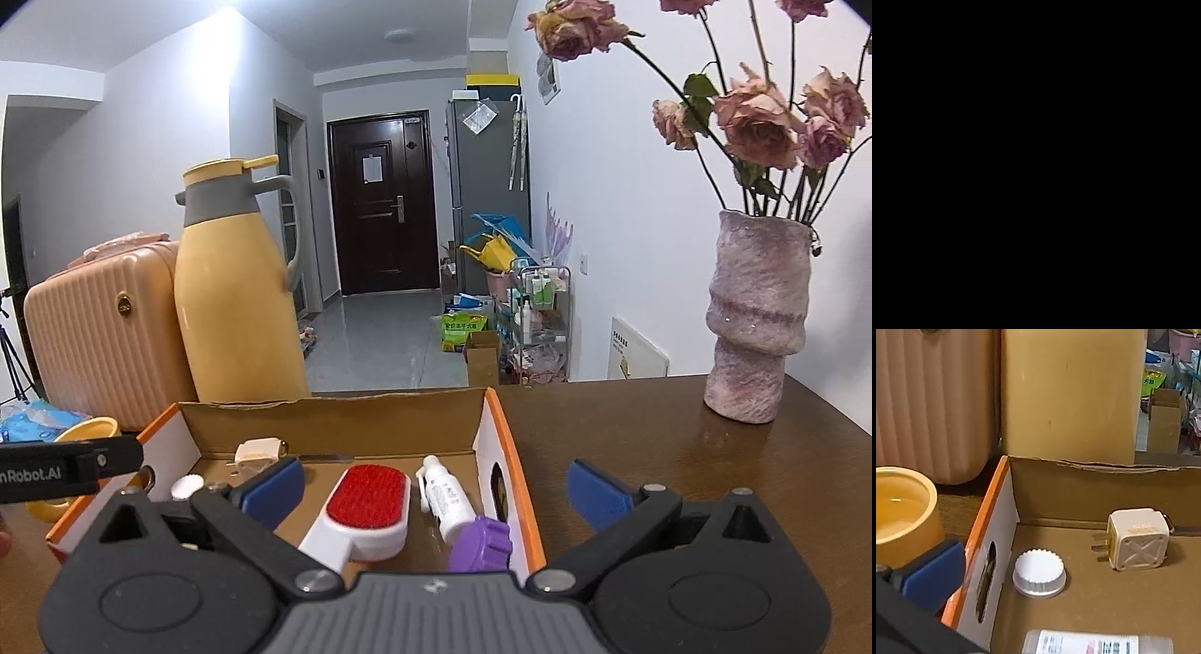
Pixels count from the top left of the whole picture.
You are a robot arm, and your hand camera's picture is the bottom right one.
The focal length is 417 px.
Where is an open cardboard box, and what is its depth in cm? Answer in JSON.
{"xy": [1040, 492], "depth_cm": 35.4}
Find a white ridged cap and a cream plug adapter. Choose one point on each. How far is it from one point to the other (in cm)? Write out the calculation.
White ridged cap: at (1040, 572), depth ≈ 29.3 cm
Cream plug adapter: at (1137, 540), depth ≈ 31.0 cm
Gap across the image ≈ 7.6 cm
Depth gap = 31.0 − 29.3 = 1.7 cm
Total distance = √(gap across the image² + depth gap²) = √(7.6² + 1.7²) = 7.8 cm
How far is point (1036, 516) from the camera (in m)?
0.365
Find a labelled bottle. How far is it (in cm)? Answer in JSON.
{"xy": [1097, 644], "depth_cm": 20.8}
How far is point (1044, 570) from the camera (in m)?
0.296
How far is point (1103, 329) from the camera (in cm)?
34.0
